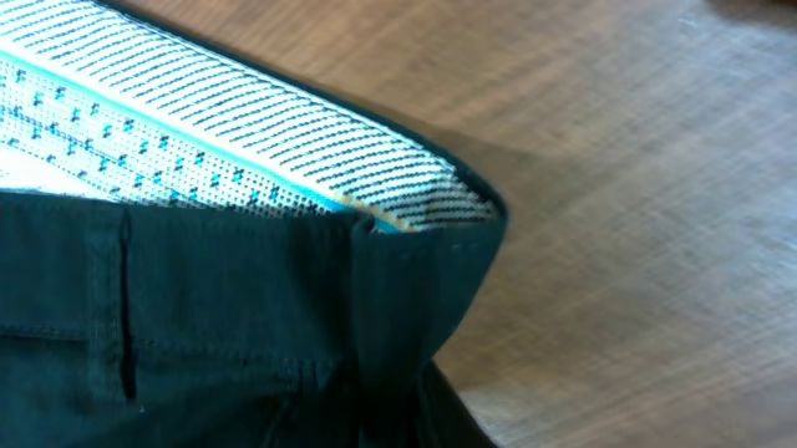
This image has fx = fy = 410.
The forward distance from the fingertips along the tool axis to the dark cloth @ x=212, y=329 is 0.9 cm.
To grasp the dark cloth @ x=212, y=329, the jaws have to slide left.
